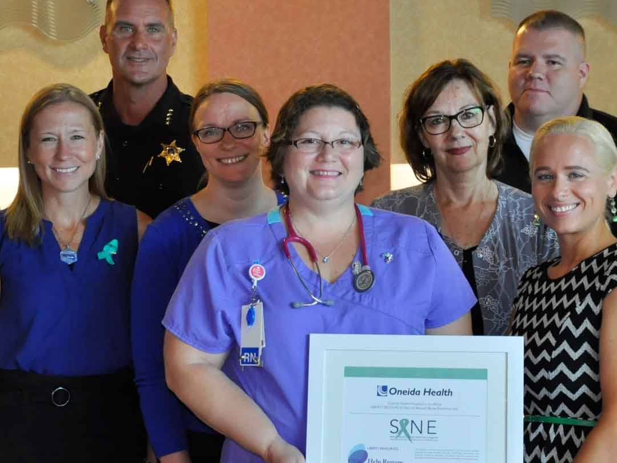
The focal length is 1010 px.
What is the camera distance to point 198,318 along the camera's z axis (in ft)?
6.19

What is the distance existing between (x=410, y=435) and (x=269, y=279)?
0.38 m

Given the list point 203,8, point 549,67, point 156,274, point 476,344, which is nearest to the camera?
point 476,344

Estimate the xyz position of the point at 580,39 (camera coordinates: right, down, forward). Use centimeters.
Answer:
(83, -59, 305)

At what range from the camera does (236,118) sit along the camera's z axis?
7.83 ft

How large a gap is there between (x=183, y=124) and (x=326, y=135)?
144 centimetres

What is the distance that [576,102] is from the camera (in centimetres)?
309

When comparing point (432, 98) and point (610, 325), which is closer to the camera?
point (610, 325)

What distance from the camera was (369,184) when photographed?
4629 mm

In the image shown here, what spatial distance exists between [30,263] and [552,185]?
1237mm

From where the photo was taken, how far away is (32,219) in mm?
2442

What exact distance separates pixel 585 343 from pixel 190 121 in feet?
3.75

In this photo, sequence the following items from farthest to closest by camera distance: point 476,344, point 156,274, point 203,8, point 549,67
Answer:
point 203,8
point 549,67
point 156,274
point 476,344

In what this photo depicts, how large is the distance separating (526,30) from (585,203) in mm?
1261

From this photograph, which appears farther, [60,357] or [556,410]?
[60,357]

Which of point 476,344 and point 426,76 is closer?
point 476,344

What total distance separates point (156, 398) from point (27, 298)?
41 centimetres

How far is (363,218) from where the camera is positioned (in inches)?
76.5

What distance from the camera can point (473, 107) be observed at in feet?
7.80

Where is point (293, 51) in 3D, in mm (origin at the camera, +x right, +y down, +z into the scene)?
(-70, -847, 4720)

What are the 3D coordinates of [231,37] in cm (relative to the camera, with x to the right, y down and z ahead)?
(-36, -92, 475)

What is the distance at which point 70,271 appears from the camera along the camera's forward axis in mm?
2424

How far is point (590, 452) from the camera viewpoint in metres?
1.80
